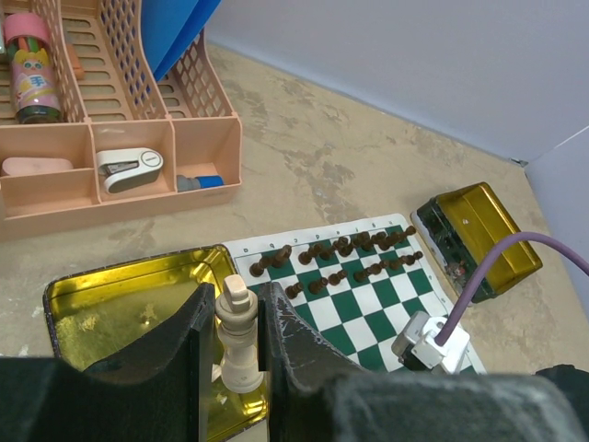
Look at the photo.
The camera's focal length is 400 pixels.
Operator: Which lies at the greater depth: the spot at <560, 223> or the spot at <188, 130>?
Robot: spot at <560, 223>
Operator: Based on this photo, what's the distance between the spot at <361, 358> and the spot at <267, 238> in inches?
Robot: 7.2
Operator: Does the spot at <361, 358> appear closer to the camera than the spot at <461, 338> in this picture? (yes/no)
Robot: No.
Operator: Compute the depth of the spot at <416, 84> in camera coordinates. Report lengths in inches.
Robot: 30.3
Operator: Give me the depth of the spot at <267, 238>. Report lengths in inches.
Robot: 19.5
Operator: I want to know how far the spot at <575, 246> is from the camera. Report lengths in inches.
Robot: 34.1
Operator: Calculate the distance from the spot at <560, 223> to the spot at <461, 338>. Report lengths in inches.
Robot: 29.7
